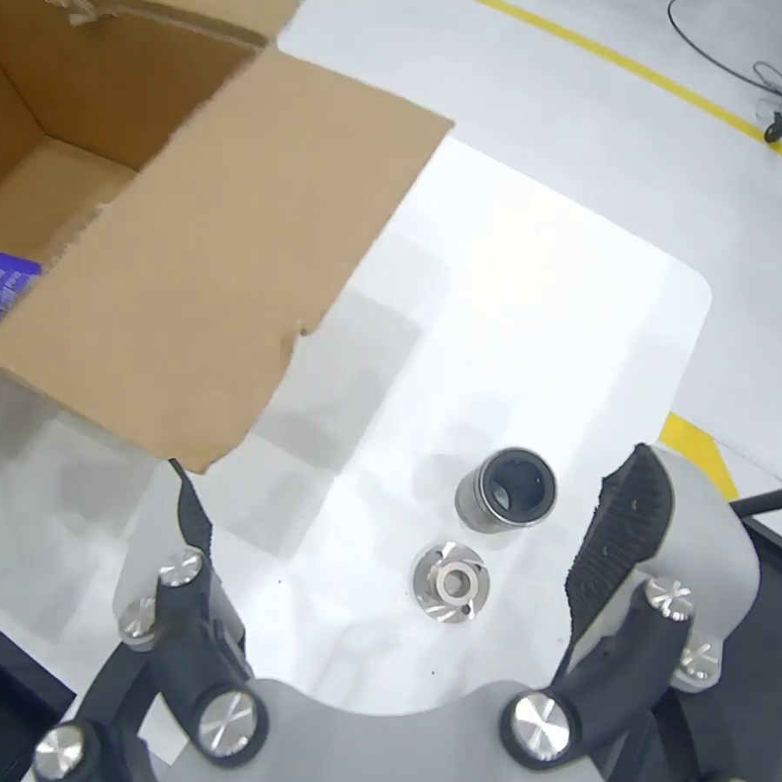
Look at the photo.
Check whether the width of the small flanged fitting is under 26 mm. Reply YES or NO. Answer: NO
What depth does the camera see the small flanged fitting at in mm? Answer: 301
